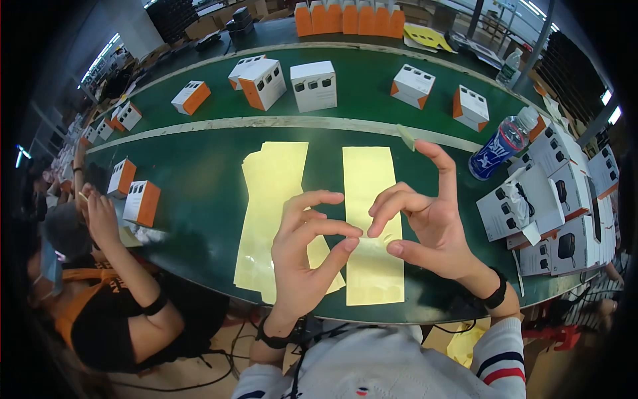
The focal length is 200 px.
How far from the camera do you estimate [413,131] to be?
43.0 centimetres

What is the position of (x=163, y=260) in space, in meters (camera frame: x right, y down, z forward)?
(-0.398, 0.134, 0.366)

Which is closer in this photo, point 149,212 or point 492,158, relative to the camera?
point 492,158

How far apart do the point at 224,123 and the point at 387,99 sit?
1.536ft

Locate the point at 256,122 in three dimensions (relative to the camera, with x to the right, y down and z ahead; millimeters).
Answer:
(-181, -214, 470)

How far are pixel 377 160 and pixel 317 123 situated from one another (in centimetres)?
17.0

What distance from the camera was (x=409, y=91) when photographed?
43.7 cm

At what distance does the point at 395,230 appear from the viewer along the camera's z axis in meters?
0.361

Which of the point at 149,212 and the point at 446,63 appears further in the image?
the point at 446,63

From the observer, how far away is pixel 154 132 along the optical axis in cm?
51.5

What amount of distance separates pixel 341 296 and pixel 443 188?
0.839 ft

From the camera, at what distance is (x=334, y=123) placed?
0.454m

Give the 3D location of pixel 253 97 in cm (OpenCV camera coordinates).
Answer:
(-18.6, -27.8, 44.5)

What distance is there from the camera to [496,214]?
1.002ft

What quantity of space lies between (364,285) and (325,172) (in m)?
0.235

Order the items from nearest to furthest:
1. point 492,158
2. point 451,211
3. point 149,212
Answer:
point 451,211 → point 492,158 → point 149,212

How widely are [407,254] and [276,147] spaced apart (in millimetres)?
376

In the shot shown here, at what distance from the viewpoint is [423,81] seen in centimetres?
42.9

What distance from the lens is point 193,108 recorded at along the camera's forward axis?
51.0cm

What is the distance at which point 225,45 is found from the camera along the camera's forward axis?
25.91 inches

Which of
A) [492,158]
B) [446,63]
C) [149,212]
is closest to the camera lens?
[492,158]

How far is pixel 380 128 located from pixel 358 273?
32.6 cm

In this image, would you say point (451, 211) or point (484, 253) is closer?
point (451, 211)
